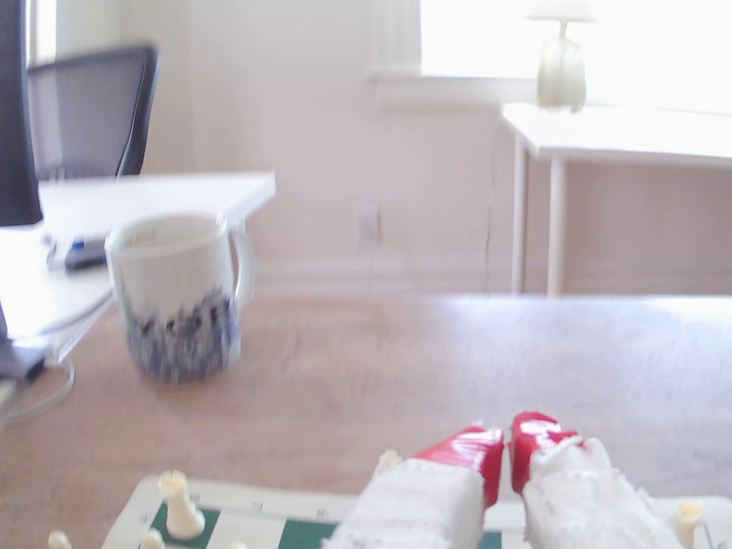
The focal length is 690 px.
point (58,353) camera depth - 513 mm.
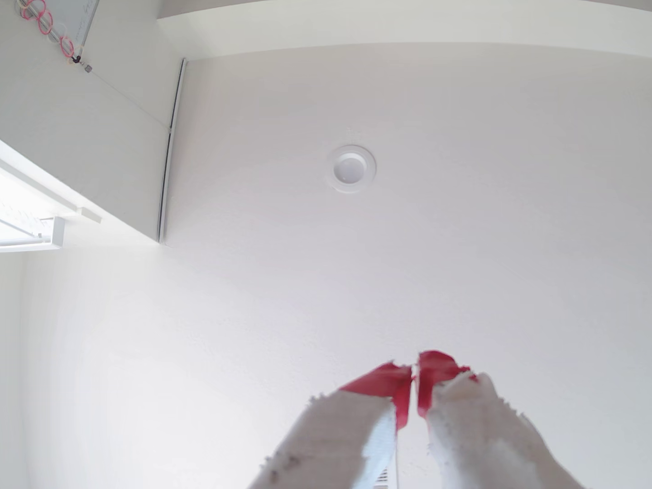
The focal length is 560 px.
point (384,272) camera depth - 937 mm.
